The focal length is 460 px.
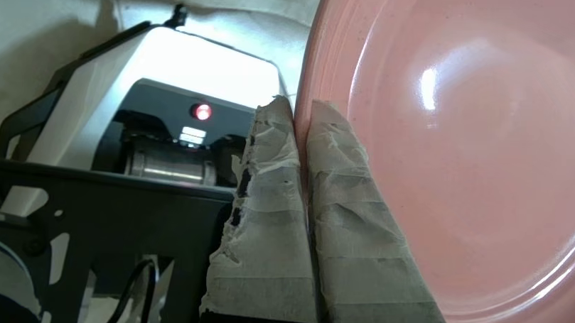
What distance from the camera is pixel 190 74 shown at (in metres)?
0.758

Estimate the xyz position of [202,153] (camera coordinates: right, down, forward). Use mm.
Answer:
(-154, -15, 837)

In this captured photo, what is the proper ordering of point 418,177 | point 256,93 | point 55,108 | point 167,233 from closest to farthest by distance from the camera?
point 418,177
point 167,233
point 55,108
point 256,93

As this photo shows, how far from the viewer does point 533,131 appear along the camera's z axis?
184 millimetres

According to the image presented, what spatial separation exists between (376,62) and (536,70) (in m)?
0.069

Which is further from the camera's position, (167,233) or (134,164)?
(134,164)

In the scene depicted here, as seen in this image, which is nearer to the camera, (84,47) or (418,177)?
(418,177)

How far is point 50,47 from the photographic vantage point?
84.8cm

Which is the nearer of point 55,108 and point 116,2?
point 55,108

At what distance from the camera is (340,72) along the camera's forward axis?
0.476ft

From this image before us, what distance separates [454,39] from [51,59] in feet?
2.862

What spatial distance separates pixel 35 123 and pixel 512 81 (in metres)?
0.681

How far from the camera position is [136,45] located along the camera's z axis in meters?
0.703

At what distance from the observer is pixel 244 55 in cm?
80.6

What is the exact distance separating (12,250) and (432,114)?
217 mm

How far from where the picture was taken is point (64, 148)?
0.684 metres

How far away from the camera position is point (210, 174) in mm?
861

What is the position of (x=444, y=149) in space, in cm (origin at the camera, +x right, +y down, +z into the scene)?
(5.7, -0.5, 17.3)

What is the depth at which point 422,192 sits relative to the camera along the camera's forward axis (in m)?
0.174

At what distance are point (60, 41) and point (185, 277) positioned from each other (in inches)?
28.66

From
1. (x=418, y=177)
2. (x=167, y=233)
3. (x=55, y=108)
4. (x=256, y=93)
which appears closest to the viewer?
(x=418, y=177)

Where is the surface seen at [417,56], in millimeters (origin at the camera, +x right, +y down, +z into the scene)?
(44, -36, 159)

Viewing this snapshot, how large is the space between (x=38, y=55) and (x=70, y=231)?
0.722 m
